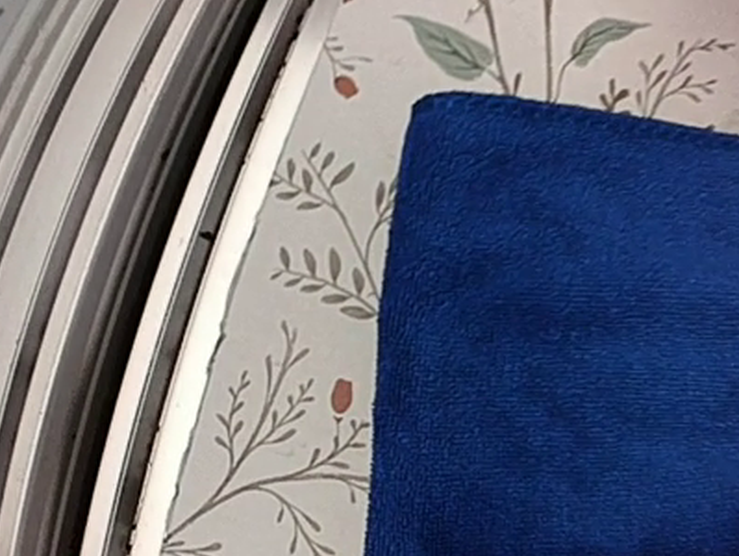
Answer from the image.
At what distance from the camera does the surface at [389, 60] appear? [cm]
Approximately 17.8 cm.
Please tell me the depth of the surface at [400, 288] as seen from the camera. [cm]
Somewhere near 14.6 cm.
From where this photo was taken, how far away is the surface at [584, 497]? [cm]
12.7 cm or so.
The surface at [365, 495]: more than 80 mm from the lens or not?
yep
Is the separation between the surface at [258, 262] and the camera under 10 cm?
nope
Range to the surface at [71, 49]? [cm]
Approximately 20.4 cm.
